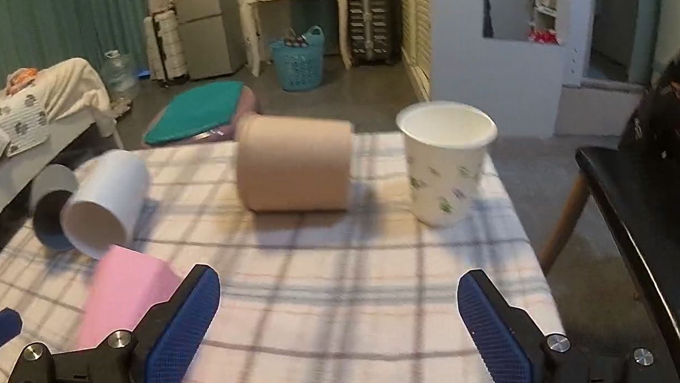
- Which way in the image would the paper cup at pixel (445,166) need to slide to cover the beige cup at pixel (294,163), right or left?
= left
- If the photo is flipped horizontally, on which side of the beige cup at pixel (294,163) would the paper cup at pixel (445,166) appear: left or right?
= left
